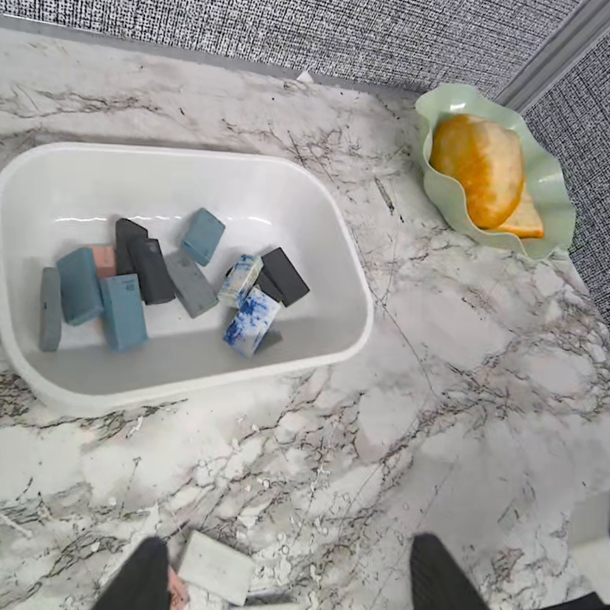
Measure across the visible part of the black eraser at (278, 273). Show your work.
Actual size ≈ 4.4 cm
Edge pixels: (265, 254), (297, 300)
Size in pixels = √((297 - 265)² + (300 - 254)²) = 56 px
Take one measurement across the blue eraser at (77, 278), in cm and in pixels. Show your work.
Actual size ≈ 4.6 cm
Edge pixels: (72, 251), (85, 322)
Size in pixels = √((85 - 72)² + (322 - 251)²) = 72 px
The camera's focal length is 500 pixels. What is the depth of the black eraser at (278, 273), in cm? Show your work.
Depth = focal length × actual size / size in pixels = 500 × 4.4 / 56 = 39.3 cm
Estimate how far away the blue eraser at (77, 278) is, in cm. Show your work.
Depth = focal length × actual size / size in pixels = 500 × 4.6 / 72 = 31.9 cm
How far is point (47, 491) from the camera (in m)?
0.278
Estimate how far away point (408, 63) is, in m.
0.658
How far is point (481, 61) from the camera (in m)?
0.703
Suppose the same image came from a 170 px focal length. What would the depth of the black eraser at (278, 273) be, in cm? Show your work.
Depth = focal length × actual size / size in pixels = 170 × 4.4 / 56 = 13.4 cm
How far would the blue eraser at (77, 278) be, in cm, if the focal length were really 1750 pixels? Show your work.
Depth = focal length × actual size / size in pixels = 1750 × 4.6 / 72 = 111.8 cm
